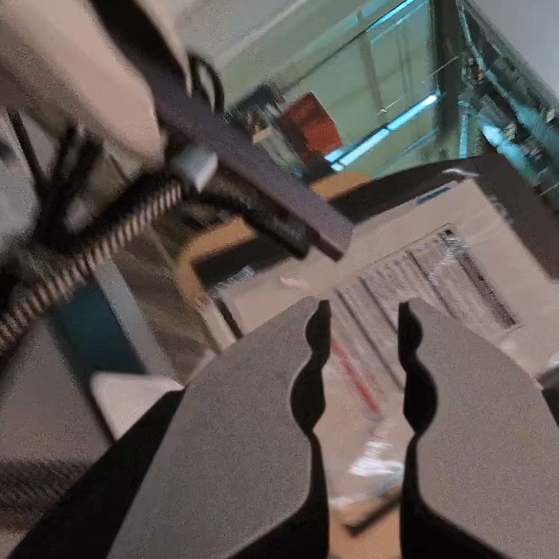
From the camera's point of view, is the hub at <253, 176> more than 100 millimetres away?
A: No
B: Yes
B
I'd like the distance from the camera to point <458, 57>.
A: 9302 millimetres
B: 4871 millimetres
B
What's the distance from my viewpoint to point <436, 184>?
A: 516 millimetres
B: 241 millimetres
A
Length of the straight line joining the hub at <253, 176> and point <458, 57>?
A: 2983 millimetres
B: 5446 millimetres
B
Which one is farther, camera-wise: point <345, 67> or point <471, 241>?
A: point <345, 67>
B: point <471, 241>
A
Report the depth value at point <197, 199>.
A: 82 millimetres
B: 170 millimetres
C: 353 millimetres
B
